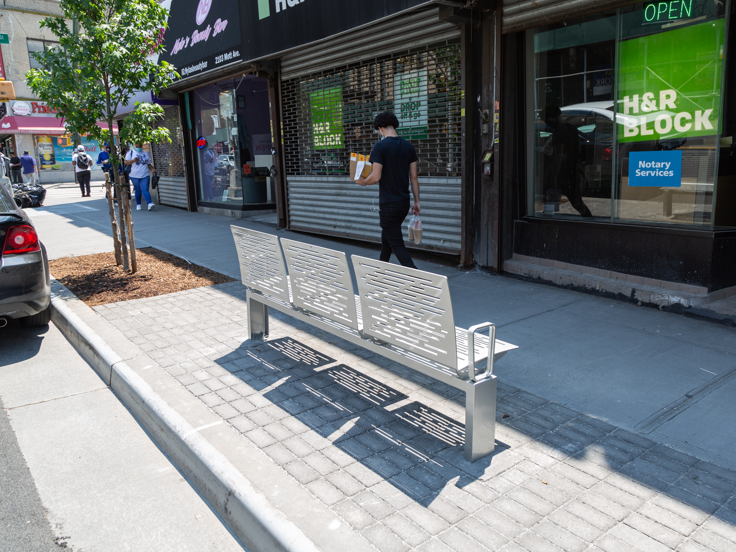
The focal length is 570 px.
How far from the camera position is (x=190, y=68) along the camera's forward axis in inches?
512

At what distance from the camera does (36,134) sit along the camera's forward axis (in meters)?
35.0

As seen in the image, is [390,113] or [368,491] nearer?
[368,491]

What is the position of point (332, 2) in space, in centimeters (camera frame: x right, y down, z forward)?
(-53, -398, 830)

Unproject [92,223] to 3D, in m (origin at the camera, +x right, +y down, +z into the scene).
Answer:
(-6.60, -1.25, 13.63)

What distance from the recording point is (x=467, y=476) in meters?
3.03

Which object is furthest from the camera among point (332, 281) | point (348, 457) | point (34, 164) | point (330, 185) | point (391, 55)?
point (34, 164)

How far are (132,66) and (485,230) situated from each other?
5.08 m

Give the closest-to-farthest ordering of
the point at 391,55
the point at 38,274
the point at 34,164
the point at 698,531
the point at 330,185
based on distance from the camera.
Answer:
the point at 698,531 < the point at 38,274 < the point at 391,55 < the point at 330,185 < the point at 34,164

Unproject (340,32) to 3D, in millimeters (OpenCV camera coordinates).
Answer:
(-401, -3539, 8270)

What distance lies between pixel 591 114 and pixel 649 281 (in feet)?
6.62

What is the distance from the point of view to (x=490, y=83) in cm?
698

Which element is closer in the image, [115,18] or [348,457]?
[348,457]

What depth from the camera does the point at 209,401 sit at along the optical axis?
13.2ft

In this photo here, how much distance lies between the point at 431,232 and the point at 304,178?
3687mm

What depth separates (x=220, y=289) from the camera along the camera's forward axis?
7202 millimetres

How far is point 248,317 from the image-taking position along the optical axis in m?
5.15

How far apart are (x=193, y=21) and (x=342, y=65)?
18.5ft

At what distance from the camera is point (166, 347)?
518 cm

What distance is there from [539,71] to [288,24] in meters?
4.53

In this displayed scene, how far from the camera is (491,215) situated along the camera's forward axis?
7.29 metres

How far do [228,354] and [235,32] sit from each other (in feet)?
27.8

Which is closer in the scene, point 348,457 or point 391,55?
point 348,457
